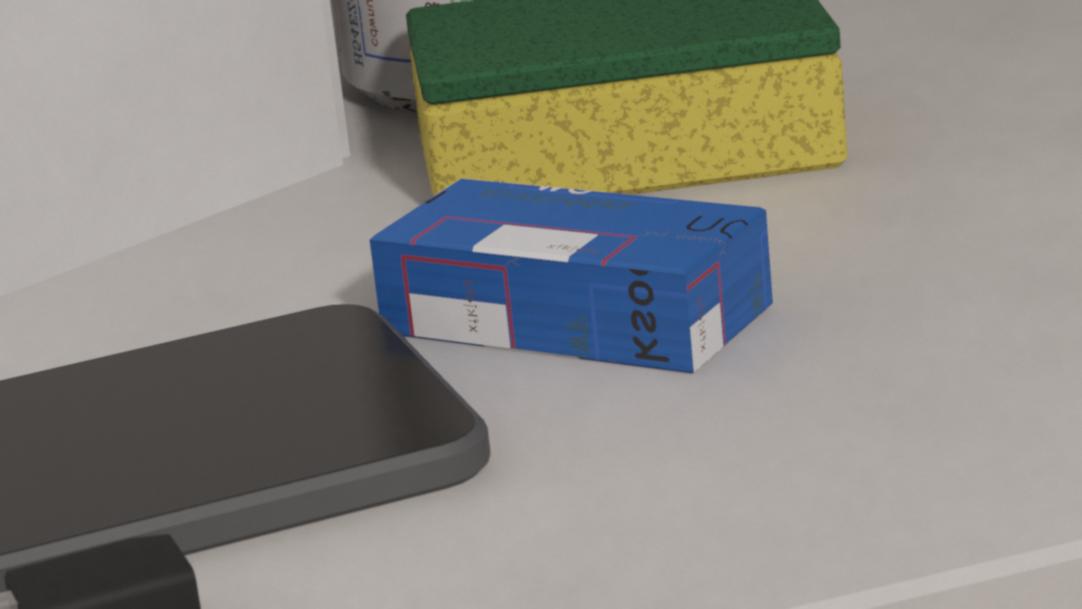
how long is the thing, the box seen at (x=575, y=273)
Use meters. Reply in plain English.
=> close to 0.077 m
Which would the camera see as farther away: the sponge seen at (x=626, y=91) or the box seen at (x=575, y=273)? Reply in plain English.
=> The sponge is further.
